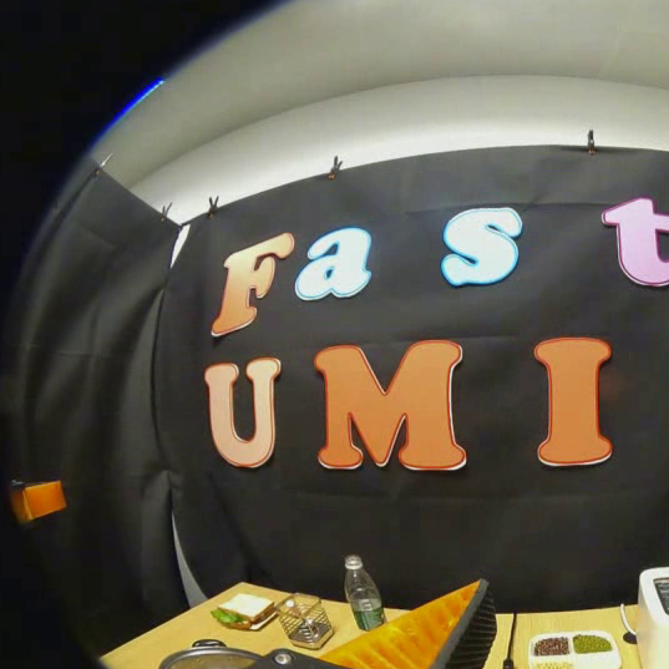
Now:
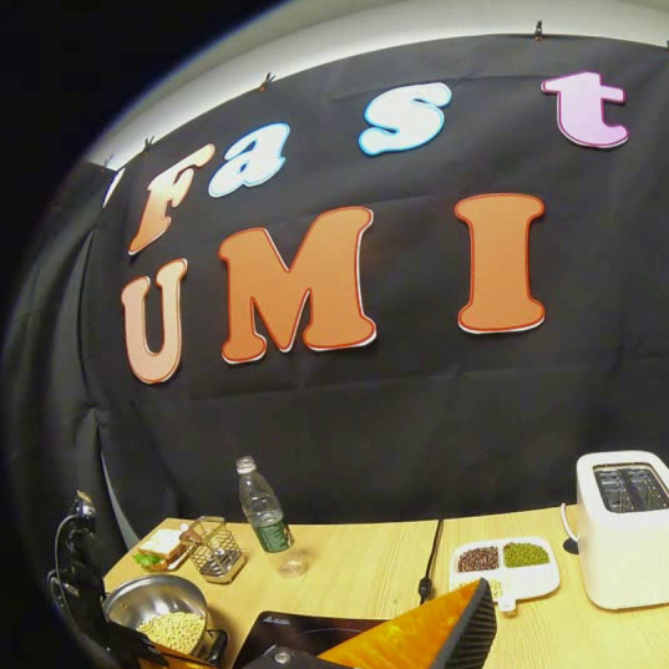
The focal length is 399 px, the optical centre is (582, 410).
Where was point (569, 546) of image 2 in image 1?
[629, 638]
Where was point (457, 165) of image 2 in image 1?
[534, 304]
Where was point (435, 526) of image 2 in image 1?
[511, 618]
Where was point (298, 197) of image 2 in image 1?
[389, 320]
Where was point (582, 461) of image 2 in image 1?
[644, 574]
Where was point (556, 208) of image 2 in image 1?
[620, 350]
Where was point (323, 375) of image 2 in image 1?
[415, 488]
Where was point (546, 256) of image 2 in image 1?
[612, 395]
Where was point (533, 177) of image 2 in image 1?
[600, 318]
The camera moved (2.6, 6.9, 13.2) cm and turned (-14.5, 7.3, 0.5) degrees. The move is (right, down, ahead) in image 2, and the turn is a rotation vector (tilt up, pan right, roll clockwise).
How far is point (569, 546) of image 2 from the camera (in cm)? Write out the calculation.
Match in image 1: (629, 638)
Lens distortion: too large to triangulate
Depth ≈ 55.9 cm
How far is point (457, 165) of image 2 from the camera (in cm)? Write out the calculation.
Match in image 1: (534, 304)
Lens distortion: too large to triangulate
Depth ≈ 58.0 cm
